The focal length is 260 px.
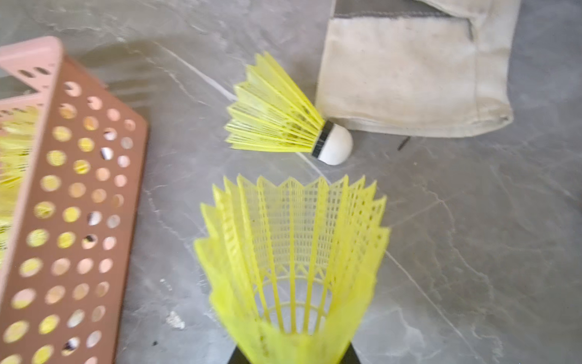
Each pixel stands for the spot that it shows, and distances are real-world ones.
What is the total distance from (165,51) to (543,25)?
31.0 centimetres

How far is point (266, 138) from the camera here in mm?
169

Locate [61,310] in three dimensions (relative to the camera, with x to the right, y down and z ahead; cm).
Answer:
(-13.7, 7.2, 15.0)

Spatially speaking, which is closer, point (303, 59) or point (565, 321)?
point (565, 321)

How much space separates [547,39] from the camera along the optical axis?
6.92 inches

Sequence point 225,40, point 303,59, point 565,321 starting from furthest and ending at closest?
point 225,40 → point 303,59 → point 565,321

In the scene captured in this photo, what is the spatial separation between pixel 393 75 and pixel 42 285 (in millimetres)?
253

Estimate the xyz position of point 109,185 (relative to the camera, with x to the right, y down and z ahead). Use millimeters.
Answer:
(-133, 3, 188)

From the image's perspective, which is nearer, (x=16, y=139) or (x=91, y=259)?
(x=91, y=259)

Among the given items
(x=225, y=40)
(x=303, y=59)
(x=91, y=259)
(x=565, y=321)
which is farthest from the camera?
(x=225, y=40)

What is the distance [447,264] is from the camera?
15.7 centimetres

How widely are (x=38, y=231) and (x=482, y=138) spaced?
0.895 ft

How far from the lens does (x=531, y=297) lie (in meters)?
0.144

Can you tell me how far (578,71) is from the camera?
16.7 centimetres

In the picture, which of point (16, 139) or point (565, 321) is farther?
point (16, 139)

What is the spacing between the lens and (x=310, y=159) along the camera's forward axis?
19.5 centimetres

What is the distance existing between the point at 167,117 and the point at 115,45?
0.390ft

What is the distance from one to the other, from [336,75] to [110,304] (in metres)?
0.232

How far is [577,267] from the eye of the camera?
0.468ft

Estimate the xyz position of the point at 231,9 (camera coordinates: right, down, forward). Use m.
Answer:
(-0.058, -0.157, 0.254)

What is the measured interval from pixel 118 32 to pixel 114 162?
175 mm

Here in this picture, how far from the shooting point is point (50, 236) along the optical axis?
146mm

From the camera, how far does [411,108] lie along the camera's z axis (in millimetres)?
180
